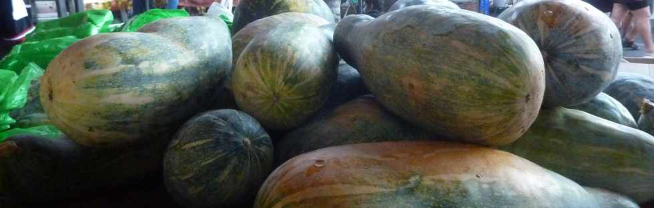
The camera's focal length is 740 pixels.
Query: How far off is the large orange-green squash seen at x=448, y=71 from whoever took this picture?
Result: About 138.9cm.
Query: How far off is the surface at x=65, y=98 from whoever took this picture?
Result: About 151.3cm.
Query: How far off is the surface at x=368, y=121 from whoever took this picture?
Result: About 156.3cm.
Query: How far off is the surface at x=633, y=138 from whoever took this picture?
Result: About 150.5cm.
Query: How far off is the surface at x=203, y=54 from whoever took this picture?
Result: About 163.8cm.
